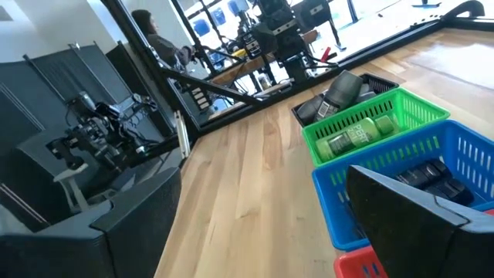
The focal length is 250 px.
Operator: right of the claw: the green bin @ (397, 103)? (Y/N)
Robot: Y
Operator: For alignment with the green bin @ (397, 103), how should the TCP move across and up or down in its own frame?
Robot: 209 mm right, 24 mm down
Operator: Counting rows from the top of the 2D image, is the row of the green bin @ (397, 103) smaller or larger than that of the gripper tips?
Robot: smaller
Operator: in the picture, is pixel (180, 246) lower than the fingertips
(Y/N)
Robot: Y
